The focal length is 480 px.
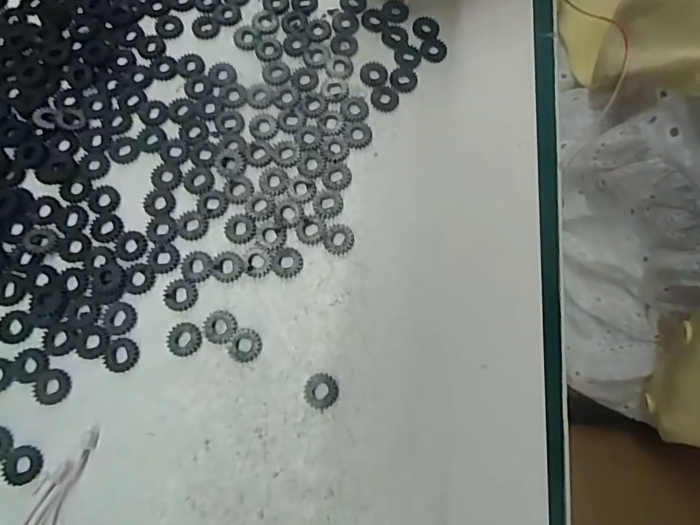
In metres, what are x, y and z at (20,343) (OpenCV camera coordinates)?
(-0.105, 0.025, 0.155)

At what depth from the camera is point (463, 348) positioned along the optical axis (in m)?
0.161

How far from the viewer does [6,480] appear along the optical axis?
14.6 cm

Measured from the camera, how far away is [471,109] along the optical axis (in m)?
0.184

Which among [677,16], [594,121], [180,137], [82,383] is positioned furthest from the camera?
[594,121]

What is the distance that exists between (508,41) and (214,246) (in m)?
0.145

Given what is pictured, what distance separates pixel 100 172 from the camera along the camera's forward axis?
0.561 ft

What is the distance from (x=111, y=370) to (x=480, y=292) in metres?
0.123

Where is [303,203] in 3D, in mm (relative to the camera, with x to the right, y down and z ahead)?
(-17, -21, 170)

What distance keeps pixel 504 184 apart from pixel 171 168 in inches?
4.81

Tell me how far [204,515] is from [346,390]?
0.055m

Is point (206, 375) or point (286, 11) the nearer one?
point (206, 375)

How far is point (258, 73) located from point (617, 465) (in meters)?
0.325

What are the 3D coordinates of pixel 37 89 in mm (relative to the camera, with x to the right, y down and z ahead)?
(-116, -64, 176)

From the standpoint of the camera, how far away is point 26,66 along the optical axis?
0.578 feet

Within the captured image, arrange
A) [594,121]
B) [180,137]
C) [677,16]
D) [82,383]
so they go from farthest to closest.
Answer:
[594,121]
[677,16]
[180,137]
[82,383]

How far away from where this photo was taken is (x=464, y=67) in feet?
0.617

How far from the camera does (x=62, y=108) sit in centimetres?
17.5

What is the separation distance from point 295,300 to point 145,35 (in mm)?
122

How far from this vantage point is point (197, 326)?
15.9cm

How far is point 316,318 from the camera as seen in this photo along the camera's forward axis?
16.0cm

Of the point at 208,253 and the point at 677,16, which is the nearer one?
the point at 208,253

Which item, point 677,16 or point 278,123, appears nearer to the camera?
point 278,123
